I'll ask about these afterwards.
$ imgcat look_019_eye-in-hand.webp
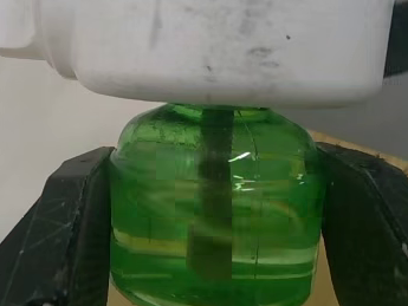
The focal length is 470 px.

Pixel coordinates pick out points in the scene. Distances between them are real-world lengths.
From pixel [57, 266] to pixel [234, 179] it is 32 mm.
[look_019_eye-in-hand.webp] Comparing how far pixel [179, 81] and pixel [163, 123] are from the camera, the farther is pixel [163, 123].
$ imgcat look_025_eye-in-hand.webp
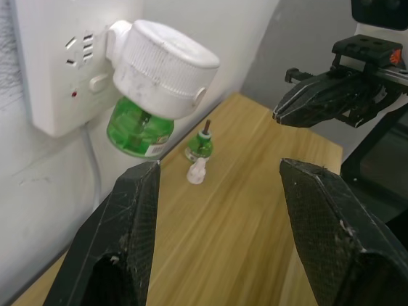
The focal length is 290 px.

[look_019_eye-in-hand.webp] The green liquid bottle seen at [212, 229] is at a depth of 81 mm.
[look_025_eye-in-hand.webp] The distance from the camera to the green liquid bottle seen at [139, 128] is 181 mm.
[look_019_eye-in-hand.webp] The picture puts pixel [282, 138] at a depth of 85 mm.
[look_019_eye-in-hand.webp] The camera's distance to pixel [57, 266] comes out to 61 mm.
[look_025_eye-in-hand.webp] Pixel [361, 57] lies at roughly 195 mm from the camera.
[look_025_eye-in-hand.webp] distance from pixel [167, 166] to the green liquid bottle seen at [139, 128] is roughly 265 mm
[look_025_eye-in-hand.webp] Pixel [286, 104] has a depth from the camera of 181 mm.
